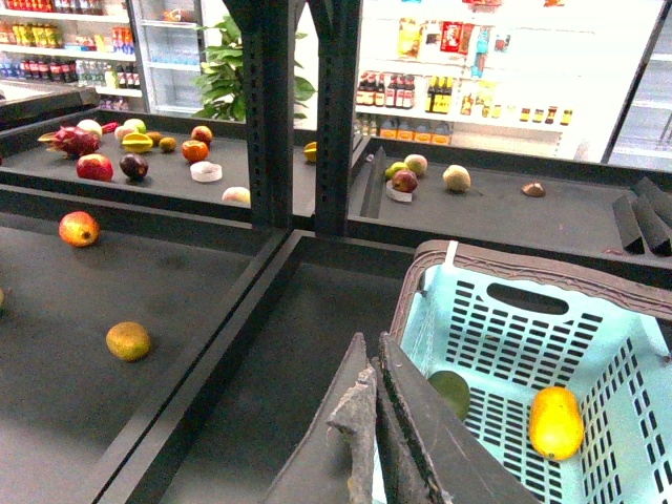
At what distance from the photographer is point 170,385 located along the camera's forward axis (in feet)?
1.824

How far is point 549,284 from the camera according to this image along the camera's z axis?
0.379 metres

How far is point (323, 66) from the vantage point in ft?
2.505

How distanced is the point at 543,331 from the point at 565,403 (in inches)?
3.83

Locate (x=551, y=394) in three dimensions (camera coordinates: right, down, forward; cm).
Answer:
(29.7, 18.8, 57.0)

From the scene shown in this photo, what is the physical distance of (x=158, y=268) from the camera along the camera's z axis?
89.7 centimetres

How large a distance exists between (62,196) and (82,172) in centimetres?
24.1

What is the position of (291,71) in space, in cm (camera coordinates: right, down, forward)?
(-8.4, -35.7, 80.3)

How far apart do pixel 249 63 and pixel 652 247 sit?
1057 millimetres

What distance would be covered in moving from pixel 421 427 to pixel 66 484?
59.1cm

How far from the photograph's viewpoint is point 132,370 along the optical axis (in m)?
0.651

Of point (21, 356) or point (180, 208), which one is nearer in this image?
point (21, 356)

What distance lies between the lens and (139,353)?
2.164 ft

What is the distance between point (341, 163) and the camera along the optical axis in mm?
852

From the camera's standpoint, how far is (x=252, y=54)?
0.763 m

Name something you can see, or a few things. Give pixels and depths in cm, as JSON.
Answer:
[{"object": "basket", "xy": [494, 336], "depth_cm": 61.0}, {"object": "avocado", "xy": [452, 392], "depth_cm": 56.2}]

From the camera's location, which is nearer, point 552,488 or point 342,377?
point 342,377

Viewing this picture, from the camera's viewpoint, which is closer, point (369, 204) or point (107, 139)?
point (369, 204)
